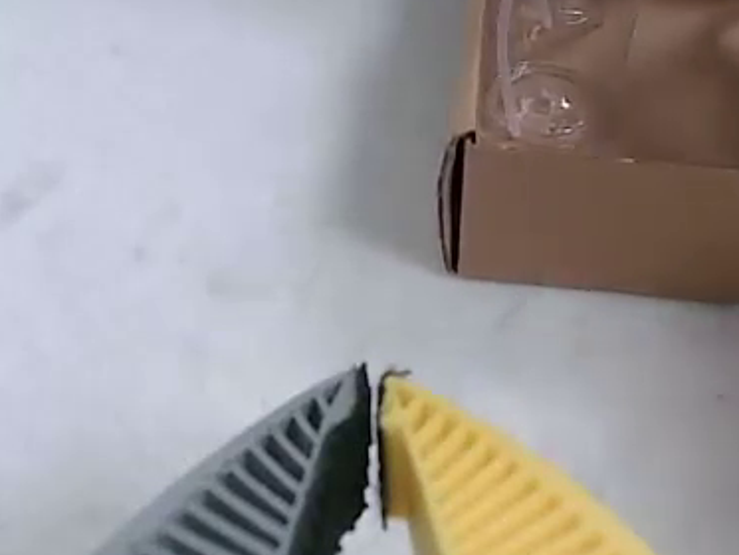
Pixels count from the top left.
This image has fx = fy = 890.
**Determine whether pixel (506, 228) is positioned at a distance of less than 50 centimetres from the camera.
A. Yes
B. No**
A

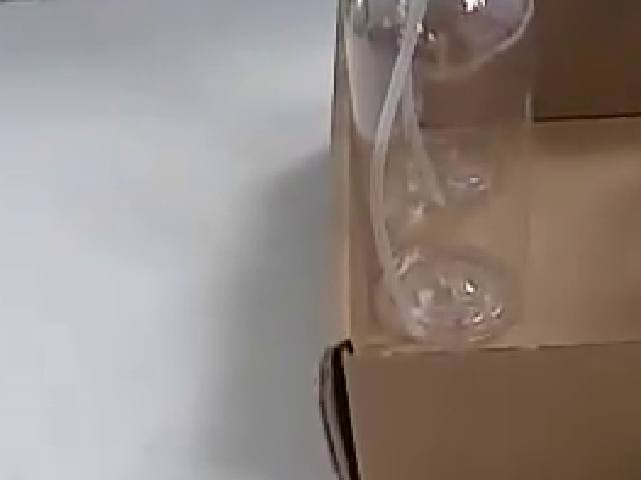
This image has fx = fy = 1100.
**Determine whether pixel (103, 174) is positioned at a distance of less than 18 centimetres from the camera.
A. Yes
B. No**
B

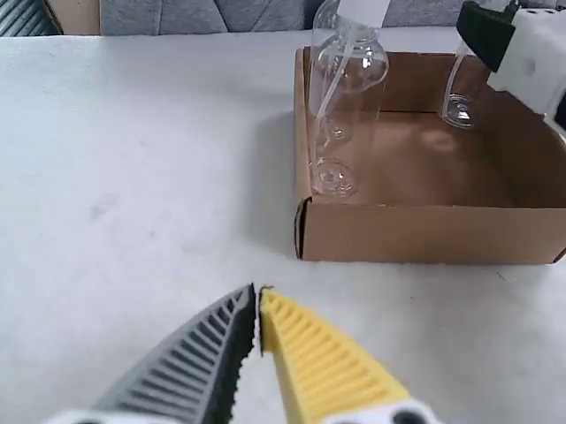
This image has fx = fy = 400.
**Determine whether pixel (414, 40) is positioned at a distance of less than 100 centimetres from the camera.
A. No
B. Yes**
B

